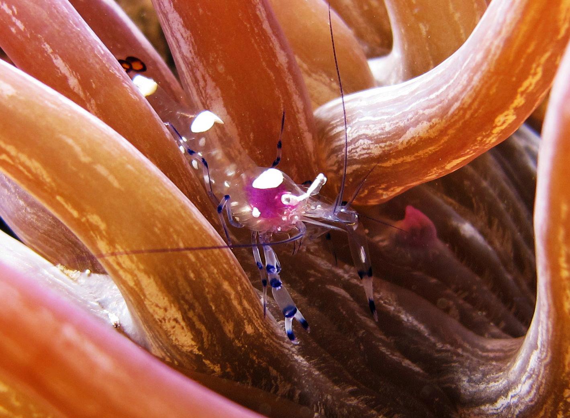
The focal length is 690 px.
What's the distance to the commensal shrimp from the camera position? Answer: ~2.1 inches
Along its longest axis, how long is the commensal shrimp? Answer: ~1.1 inches
